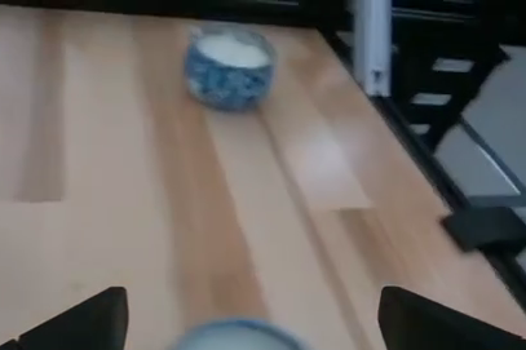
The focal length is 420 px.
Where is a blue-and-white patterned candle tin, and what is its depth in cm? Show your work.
Location: (231, 56)
Opposite edges: (186, 58), (272, 79)
Span in the image = √((272 - 186)² + (79 - 58)²) = 89 px
Real span ≈ 6.3 cm
Distance = focal length × real span / span in the image = 420 × 6.3 / 89 = 29.7 cm
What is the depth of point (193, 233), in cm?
22.8
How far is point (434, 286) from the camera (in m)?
0.233
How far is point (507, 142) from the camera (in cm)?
195.8
